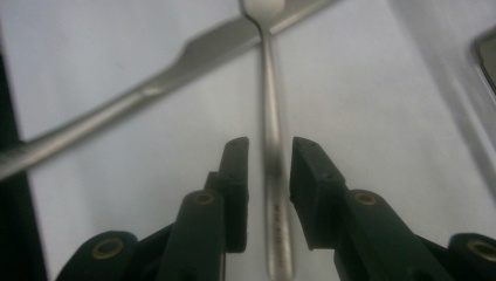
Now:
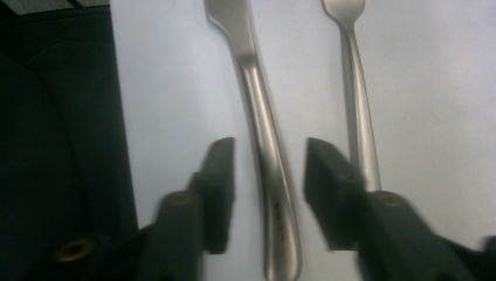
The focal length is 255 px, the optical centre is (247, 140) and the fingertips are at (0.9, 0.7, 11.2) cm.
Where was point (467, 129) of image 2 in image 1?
[357, 118]
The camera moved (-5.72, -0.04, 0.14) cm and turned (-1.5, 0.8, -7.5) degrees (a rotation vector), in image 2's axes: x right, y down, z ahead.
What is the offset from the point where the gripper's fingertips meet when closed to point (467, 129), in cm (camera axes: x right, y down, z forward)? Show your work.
Same point in image 1: (357, 118)
Lens distortion: small
Without the rotation = (357, 118) rotated by (1.5, -0.8, 7.5) degrees = (355, 126)
Shift in x = 355 − 467 = -112 px
Pixels from centre = 355 − 247 = 108 px
Depth = (focal length × move right − pixels from centre × move ahead) / shift = (255 × (-5.72) − 108 × 0.14) / (-112) = (-1458.6 − 15.12) / (-112) = -1473.72 / (-112) = 13.2 cm
Right of the camera = (x − centre x) × depth / focal length = (467 − 247) × 13.2 / 255 = 11.4 cm
Down from the camera = (y − centre y) × depth / focal length = (129 − 140) × 13.2 / 255 = -0.6 cm
Offset = (right, down, depth) − fingertips = (11.4, -0.6, 13.2) − (0.9, 0.7, 11.2) = (10.5, -1.3, 2.0) cm
Between the fingers? no
